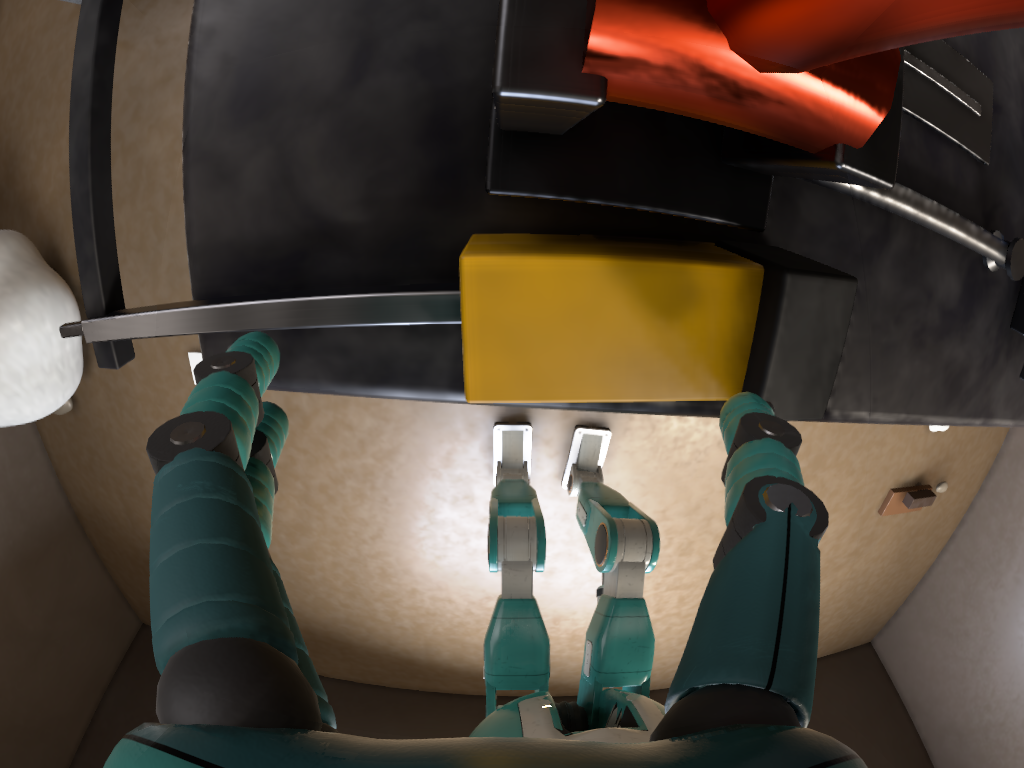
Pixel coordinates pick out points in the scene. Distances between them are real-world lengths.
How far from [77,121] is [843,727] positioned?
3.09 meters

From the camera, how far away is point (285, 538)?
1.34 m

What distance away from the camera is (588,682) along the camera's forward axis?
2.242ft

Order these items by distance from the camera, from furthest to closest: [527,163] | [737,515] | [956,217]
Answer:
[956,217] → [527,163] → [737,515]

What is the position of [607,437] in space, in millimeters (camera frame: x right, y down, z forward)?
(245, 137, 1145)

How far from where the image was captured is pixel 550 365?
151mm

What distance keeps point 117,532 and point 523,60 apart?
230.1 centimetres

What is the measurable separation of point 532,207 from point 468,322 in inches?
2.58

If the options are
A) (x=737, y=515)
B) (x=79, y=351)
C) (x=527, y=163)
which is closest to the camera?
(x=737, y=515)

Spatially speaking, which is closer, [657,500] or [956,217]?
[956,217]

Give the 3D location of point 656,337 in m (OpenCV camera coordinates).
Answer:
(0.048, -0.016, 0.147)

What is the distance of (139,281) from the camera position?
0.95m

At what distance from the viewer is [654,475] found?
1234mm

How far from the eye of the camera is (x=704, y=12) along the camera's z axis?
50mm

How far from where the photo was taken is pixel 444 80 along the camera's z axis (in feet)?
0.50

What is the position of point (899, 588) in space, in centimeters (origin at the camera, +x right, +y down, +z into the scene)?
(212.4, 112.1, 167.6)

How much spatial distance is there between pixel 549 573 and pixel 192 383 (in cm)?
125.6

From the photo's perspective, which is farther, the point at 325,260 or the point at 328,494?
the point at 328,494

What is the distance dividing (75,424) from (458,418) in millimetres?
1515

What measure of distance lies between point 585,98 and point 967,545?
9.303ft

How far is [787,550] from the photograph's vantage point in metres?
0.06

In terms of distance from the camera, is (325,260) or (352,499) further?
(352,499)

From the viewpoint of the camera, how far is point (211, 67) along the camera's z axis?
0.14 metres
